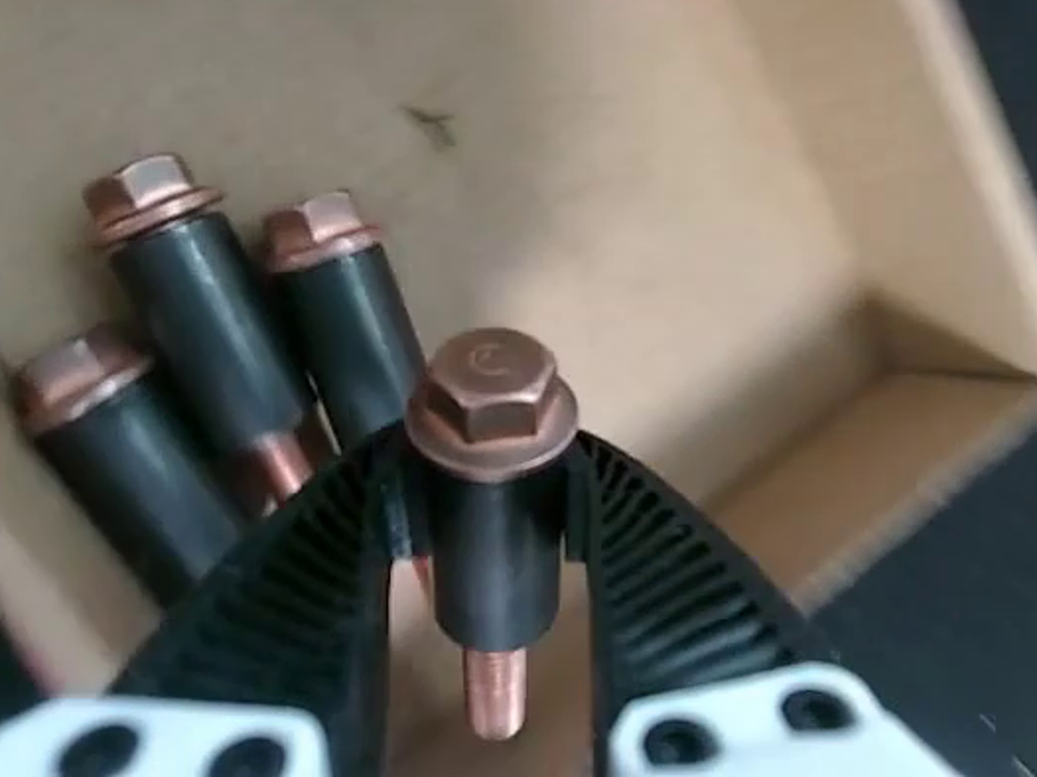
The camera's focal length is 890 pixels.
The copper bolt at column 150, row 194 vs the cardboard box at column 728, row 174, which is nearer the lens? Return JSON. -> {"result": "copper bolt"}
